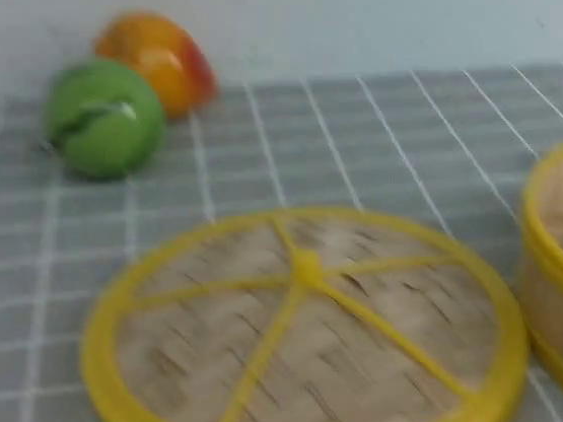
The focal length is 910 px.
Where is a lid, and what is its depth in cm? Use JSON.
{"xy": [303, 345], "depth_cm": 41.4}
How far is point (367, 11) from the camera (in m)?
0.769
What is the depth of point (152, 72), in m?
0.668
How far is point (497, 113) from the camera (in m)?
0.732
